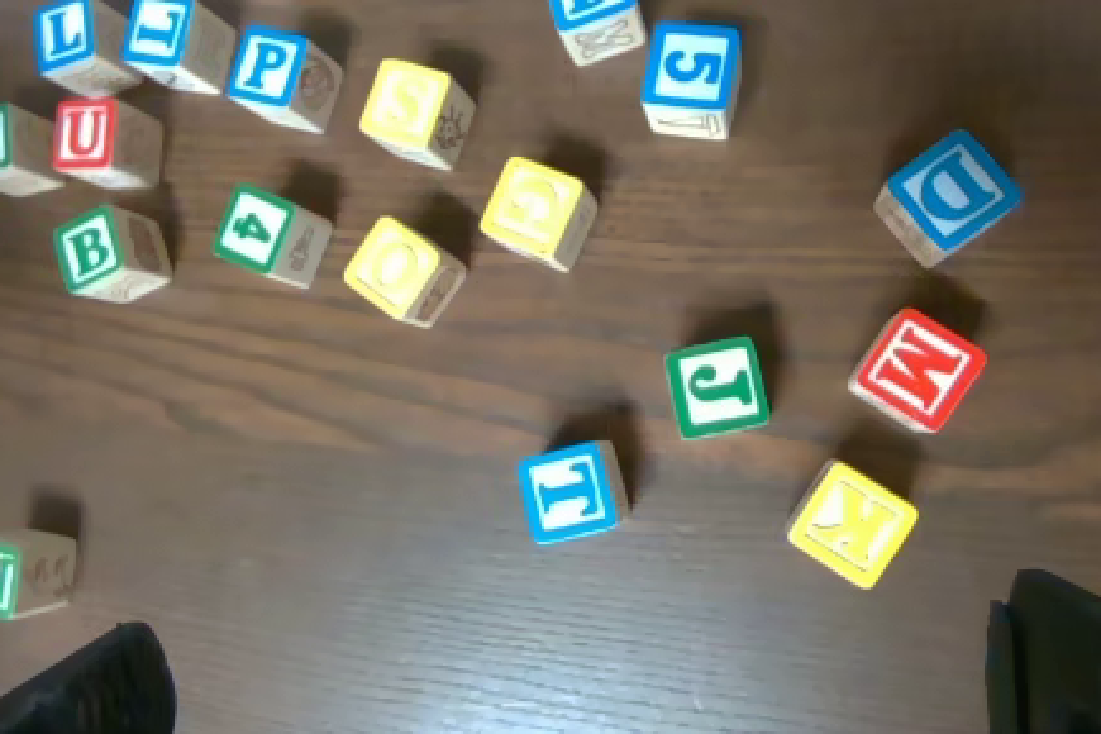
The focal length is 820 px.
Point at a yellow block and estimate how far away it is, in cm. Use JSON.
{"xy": [854, 520], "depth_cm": 26.0}
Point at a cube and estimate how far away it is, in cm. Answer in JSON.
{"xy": [421, 107], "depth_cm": 30.8}
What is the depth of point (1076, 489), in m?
0.27
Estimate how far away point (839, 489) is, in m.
0.26
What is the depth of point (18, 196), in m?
0.39
